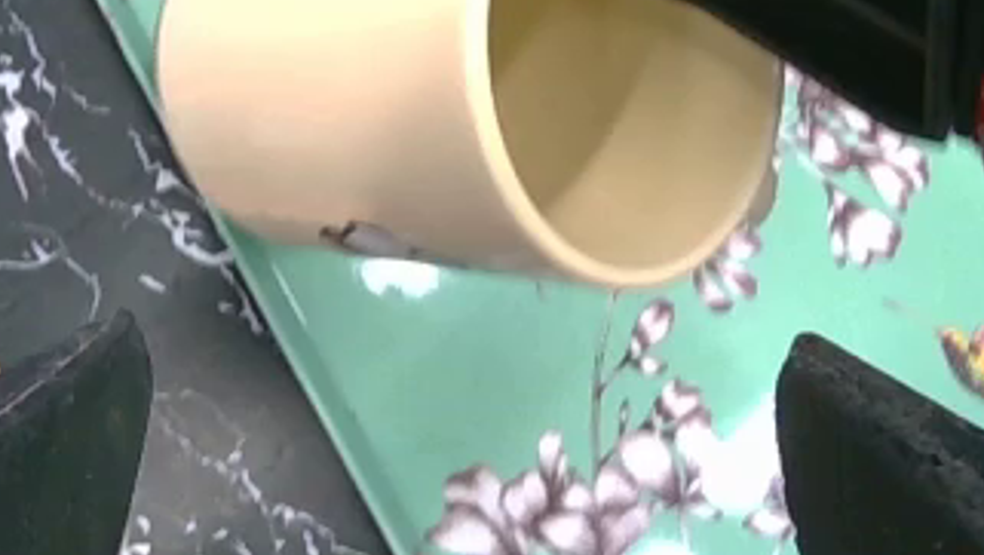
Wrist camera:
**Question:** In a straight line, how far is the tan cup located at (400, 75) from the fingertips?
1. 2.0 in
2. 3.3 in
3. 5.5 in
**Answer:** 1

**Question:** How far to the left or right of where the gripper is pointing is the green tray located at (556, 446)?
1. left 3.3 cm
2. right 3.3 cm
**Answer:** 2

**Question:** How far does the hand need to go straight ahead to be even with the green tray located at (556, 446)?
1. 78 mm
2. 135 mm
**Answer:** 2

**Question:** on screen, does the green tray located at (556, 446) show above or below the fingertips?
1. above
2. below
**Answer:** 2

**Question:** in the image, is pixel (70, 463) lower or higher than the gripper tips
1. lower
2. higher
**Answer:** 1

